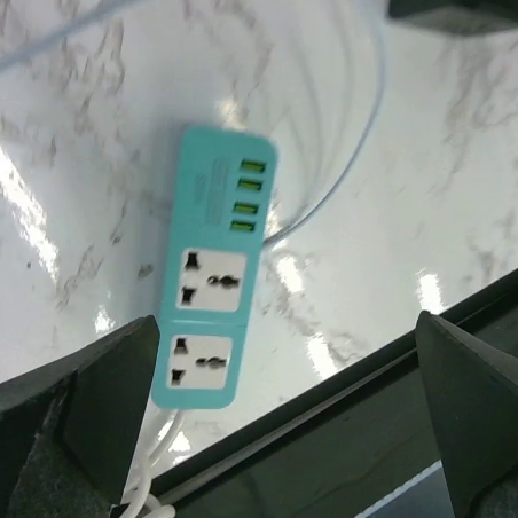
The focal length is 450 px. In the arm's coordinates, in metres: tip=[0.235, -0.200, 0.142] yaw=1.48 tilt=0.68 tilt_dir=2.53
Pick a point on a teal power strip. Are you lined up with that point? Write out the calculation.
Teal power strip: pixel (227, 169)
Where the gripper would land if lowered vertically: (216, 252)
Offset right in the image ≈ 0.007 m
Offset up in the image ≈ 0.043 m
Image right, in the arm's axes = (cos(yaw), sin(yaw)) = (cos(1.48), sin(1.48)) = (0.091, 0.996)
Image up, in the arm's axes = (-sin(yaw), cos(yaw)) = (-0.996, 0.091)
Move = offset right × image right + offset up × image up = 0.007 × (0.091, 0.996) + 0.043 × (-0.996, 0.091) = (-0.042, 0.011) m
Target = tip + move = (0.235, -0.200) + (-0.042, 0.011) = (0.193, -0.189) m
Distance to move = √((-0.042)² + 0.011²) = 0.043 m
Lined up (within 0.02 m)? 0.043 ≥ 0.02, so no
